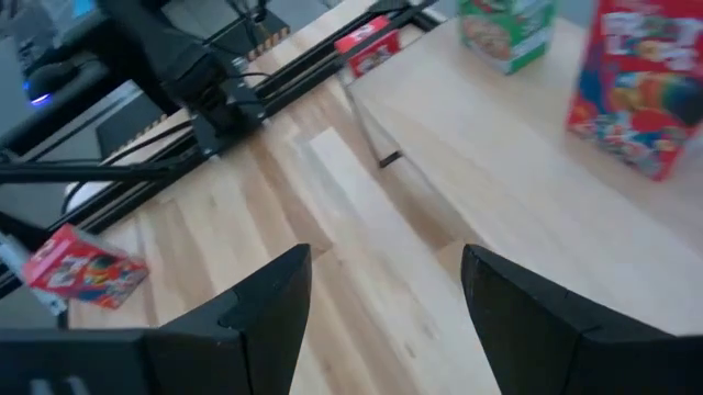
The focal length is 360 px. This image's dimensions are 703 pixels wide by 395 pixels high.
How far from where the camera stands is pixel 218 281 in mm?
485

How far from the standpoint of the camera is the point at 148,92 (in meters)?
0.85

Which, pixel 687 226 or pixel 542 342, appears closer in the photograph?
pixel 542 342

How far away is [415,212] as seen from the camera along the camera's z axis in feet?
1.46

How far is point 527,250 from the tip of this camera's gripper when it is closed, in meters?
0.17

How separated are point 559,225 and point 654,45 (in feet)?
0.37

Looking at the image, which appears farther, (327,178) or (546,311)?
(327,178)

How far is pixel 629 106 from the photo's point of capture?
21.4 cm

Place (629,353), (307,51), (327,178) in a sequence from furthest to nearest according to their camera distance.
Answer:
(307,51) > (327,178) > (629,353)

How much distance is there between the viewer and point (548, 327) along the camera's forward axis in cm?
6.4

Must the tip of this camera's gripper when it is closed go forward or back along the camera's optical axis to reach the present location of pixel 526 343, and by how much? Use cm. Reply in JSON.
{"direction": "back", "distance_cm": 3.8}

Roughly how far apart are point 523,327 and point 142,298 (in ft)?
1.86

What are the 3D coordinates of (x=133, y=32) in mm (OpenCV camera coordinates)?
(-305, -232, 485)

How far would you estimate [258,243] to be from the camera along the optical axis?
49.6cm

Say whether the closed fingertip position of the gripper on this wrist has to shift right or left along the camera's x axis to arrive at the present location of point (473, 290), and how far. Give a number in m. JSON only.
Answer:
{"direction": "right", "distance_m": 0.022}

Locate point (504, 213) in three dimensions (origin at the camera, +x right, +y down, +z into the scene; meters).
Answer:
(0.109, 0.009, 0.256)

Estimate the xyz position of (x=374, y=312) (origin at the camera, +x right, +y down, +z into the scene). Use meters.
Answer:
(0.022, 0.126, 0.399)

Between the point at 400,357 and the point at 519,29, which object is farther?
the point at 400,357

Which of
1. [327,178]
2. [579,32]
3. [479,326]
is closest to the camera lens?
[479,326]

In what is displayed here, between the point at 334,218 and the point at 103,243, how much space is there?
31.9 centimetres

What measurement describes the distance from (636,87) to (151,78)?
3.054 ft

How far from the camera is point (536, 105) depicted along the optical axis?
11.47 inches

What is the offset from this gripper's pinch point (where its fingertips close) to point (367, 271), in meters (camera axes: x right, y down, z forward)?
(0.005, 0.067, 0.316)

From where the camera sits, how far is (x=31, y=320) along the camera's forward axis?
21.72 inches

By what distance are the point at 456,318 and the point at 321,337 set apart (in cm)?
15.2

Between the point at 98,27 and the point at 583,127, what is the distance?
2.998ft

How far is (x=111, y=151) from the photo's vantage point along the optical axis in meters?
2.32
